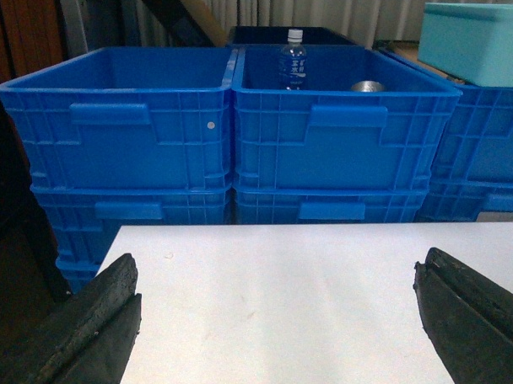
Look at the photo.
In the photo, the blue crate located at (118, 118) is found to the left of the gripper.
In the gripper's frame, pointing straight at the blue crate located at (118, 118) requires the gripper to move down.
